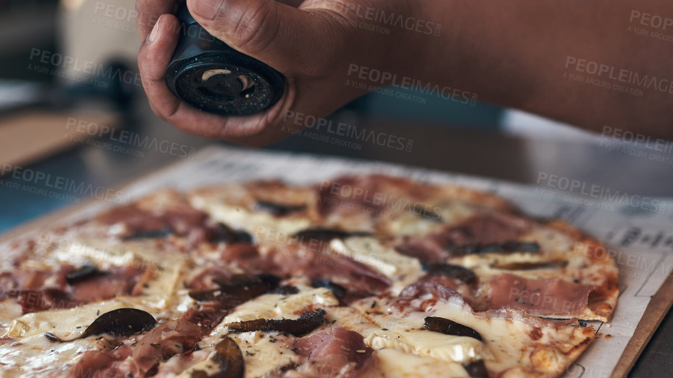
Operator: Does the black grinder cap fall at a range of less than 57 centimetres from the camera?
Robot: yes
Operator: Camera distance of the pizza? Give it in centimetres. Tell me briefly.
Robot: Around 44 centimetres.
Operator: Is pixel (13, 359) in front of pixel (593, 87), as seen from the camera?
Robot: yes
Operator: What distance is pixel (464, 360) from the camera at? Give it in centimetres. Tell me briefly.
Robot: Around 39 centimetres.
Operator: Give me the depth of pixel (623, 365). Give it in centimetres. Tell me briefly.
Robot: Close to 40 centimetres.
